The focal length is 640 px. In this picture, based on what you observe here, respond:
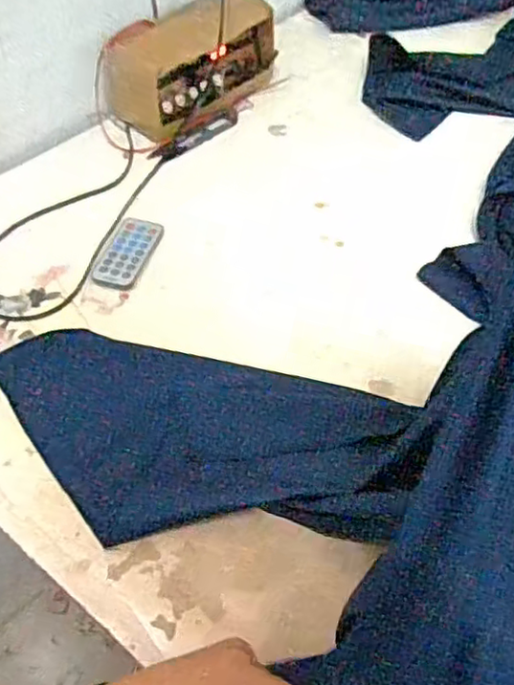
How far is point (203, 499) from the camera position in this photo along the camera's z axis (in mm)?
459

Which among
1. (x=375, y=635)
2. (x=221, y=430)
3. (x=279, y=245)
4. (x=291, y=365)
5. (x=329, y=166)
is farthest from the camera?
(x=329, y=166)

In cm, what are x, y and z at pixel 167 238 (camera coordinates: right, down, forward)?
(-8.2, -9.3, 63.9)

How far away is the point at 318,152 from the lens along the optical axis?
72.9 centimetres

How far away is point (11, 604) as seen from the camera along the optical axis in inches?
46.27

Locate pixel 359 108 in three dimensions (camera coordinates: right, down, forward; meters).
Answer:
(0.118, -0.256, 0.768)

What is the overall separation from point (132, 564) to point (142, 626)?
0.044 meters

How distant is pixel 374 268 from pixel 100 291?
0.811ft

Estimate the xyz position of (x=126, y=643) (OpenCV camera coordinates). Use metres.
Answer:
(-0.086, 0.198, 0.400)

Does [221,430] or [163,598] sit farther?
[221,430]

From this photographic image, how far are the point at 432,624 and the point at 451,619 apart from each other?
1.3cm

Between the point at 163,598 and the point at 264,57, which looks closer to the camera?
the point at 163,598

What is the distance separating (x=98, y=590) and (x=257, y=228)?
0.374 meters

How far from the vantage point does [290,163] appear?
2.349 feet

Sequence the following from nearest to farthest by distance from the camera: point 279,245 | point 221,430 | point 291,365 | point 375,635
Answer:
1. point 375,635
2. point 221,430
3. point 291,365
4. point 279,245

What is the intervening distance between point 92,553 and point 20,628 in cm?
89.9

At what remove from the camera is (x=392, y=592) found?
0.398 meters

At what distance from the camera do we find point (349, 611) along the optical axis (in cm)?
40.0

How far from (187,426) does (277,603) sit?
14.4 centimetres

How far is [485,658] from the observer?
36.6cm

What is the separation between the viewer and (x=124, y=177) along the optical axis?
0.696m

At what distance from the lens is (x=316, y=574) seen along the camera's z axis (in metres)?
0.416
